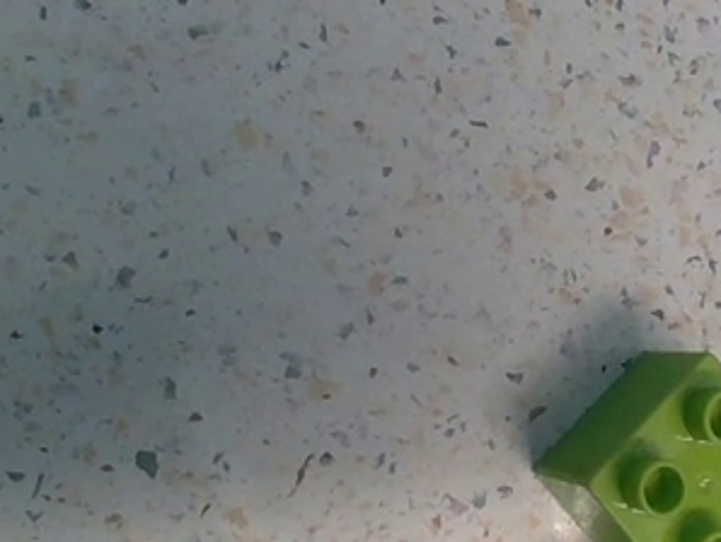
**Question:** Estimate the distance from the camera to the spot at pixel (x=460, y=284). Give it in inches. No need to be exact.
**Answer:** 6 inches.

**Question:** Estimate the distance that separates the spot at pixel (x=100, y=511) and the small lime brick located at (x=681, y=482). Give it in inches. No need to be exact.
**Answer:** 4 inches.

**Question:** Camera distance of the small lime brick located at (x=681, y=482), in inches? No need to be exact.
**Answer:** 6 inches.

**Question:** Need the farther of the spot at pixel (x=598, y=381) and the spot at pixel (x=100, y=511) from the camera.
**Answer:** The spot at pixel (x=598, y=381).

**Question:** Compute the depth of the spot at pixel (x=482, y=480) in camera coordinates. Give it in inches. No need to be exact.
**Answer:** 6 inches.

